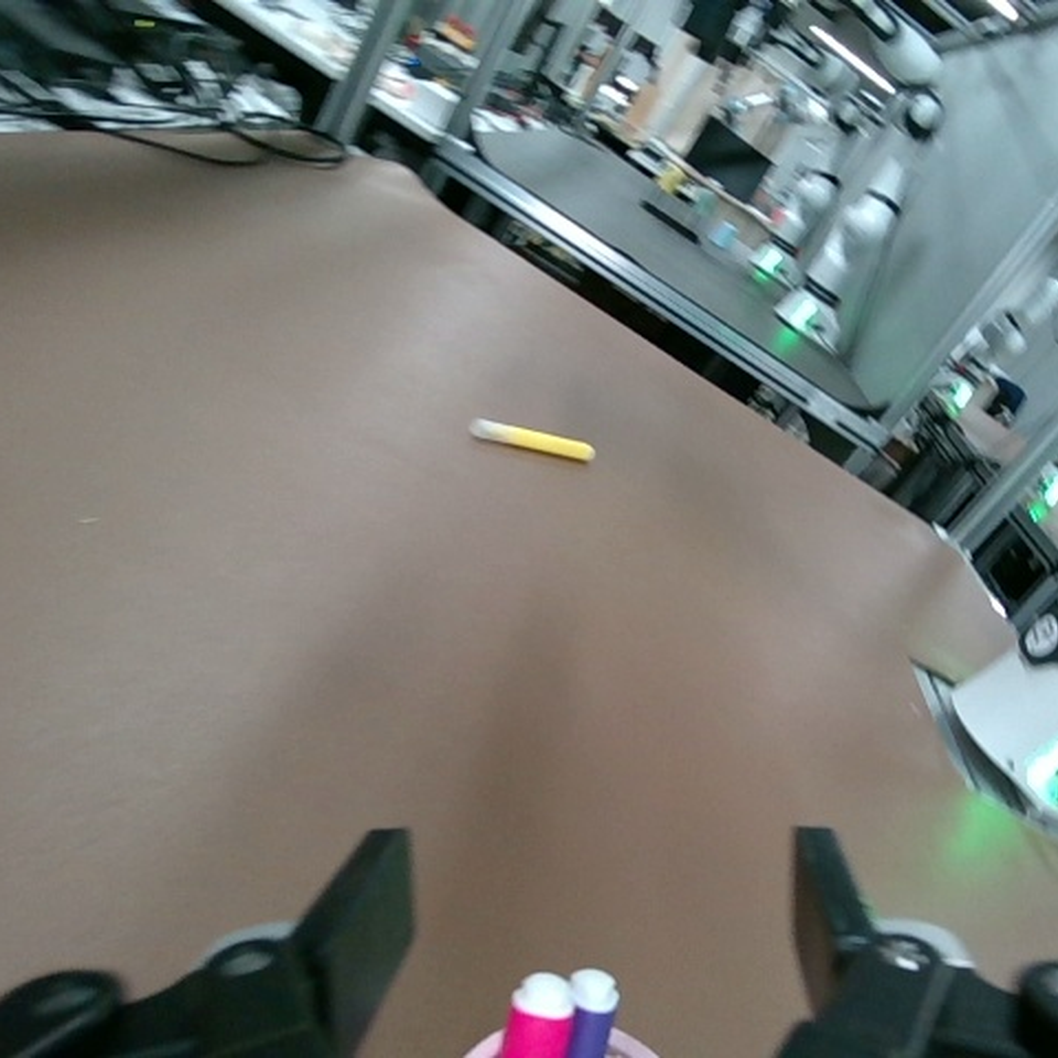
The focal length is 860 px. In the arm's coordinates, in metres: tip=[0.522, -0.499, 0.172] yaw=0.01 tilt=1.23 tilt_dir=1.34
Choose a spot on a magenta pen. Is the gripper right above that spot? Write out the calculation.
Magenta pen: at (543, 1003)
Where the gripper would land: below the image
Offset right in the image ≈ 0.006 m
Offset up in the image ≈ -0.009 m (measured in the arm's xy plane; from this camera angle, the point appears above the landing spot)
Image right, in the arm's axes = (cos(yaw), sin(yaw)) = (cos(0.01), sin(0.01)) = (1.000, 0.010)
Image up, in the arm's axes = (-sin(yaw), cos(yaw)) = (-0.010, 1.000)
Move = offset right · image right + offset up · image up = 0.006 · (1.000, 0.010) + (-0.009) · (-0.010, 1.000) = (0.006, -0.009) m
Goal = tip + move = (0.522, -0.499) + (0.006, -0.009) = (0.528, -0.508) m
Length of the move = √(0.006² + (-0.009)²) = 0.011 m
Lined up (within 0.02 m)? 0.011 < 0.02, so yes
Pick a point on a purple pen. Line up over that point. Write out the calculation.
Purple pen: at (591, 986)
Where the gripper would land: below the image
Offset right in the image ≈ 0.017 m
Offset up in the image ≈ -0.001 m
Image right, in the arm's axes = (cos(yaw), sin(yaw)) = (cos(0.01), sin(0.01)) = (1.000, 0.010)
Image up, in the arm's axes = (-sin(yaw), cos(yaw)) = (-0.010, 1.000)
Move = offset right · image right + offset up · image up = 0.017 · (1.000, 0.010) + (-0.001) · (-0.010, 1.000) = (0.017, -0.001) m
Goal = tip + move = (0.522, -0.499) + (0.017, -0.001) = (0.539, -0.500) m
Length of the move = √(0.017² + (-0.001)²) = 0.017 m
Lined up before moving (within 0.02 m)? 0.017 < 0.02, so yes
